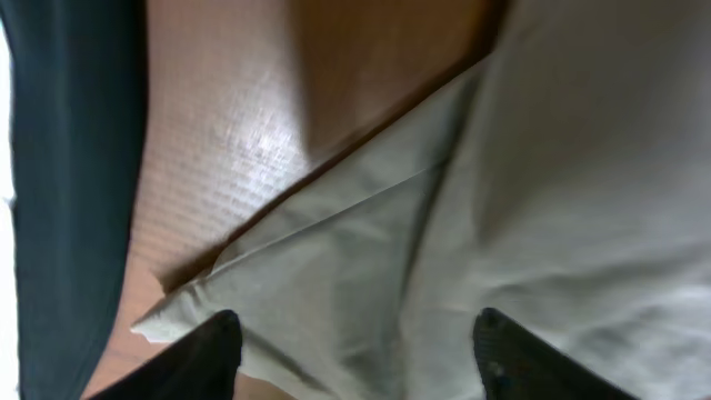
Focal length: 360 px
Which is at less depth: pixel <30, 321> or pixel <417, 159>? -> Pixel <417, 159>.
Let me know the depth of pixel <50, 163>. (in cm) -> 13.0 cm.
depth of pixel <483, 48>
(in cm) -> 11.8 cm.
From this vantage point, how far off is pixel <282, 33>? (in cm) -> 11.5 cm.
